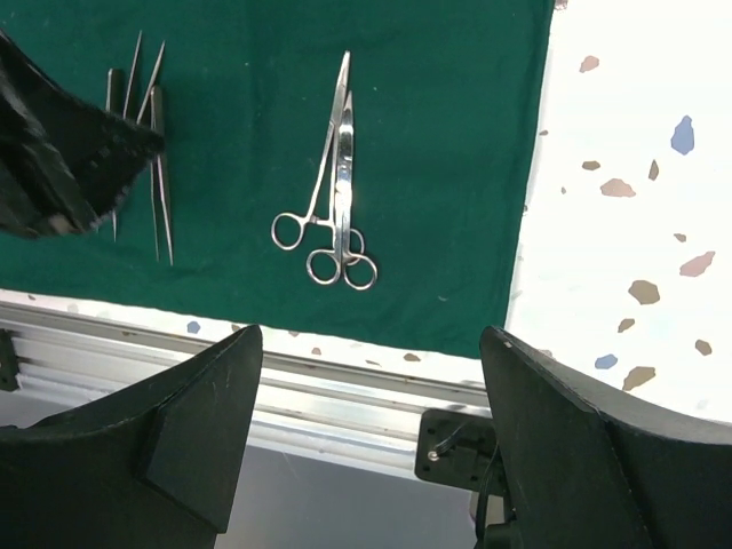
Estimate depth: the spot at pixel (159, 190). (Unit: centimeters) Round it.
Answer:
34 cm
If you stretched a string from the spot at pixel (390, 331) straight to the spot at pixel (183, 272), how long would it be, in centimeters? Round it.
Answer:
17 cm
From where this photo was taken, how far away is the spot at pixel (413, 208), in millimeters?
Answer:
307 mm
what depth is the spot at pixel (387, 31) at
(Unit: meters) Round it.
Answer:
0.27 m
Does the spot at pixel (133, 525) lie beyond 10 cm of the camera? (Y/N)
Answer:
N
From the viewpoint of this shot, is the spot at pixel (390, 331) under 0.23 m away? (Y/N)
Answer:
N
